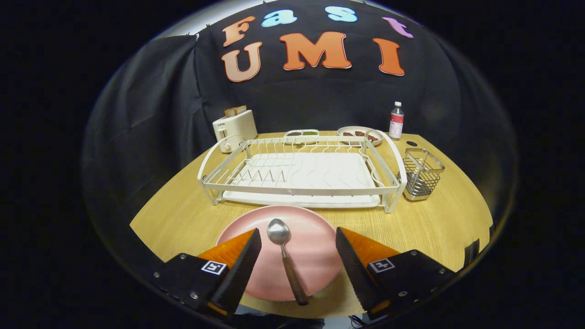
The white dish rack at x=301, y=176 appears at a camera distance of 373 millimetres.
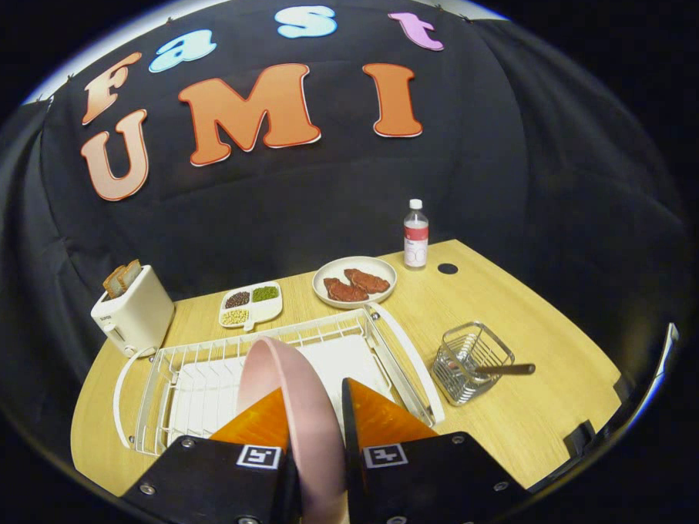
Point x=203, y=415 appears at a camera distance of 263 millimetres.
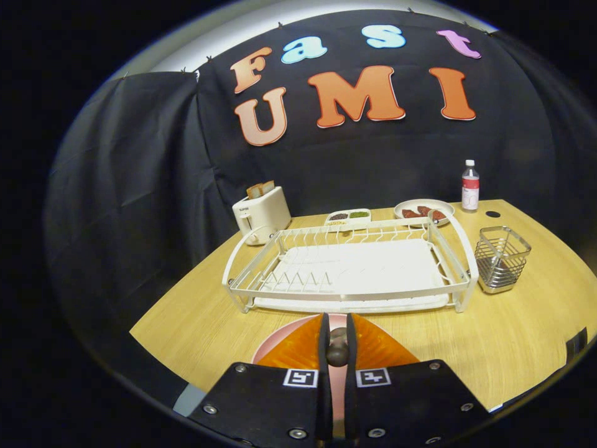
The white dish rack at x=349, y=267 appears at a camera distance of 404 millimetres.
